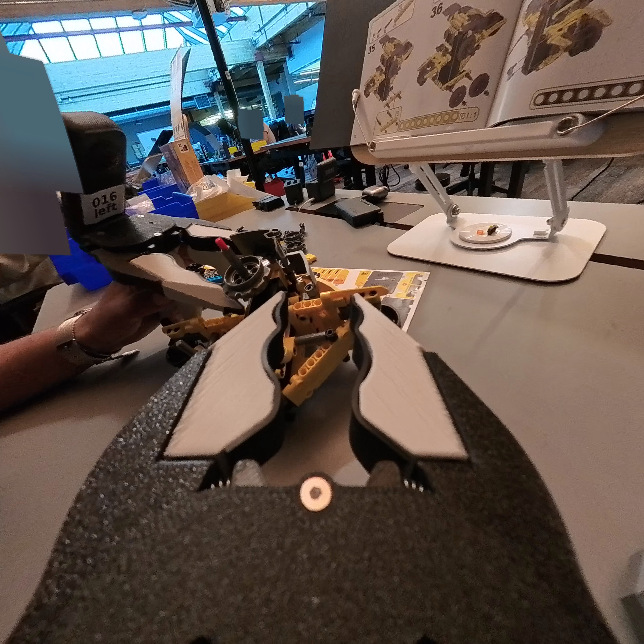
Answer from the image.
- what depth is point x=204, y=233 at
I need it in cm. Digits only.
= 26.9
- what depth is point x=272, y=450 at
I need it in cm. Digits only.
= 7.3
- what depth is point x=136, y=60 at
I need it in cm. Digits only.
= 488.1
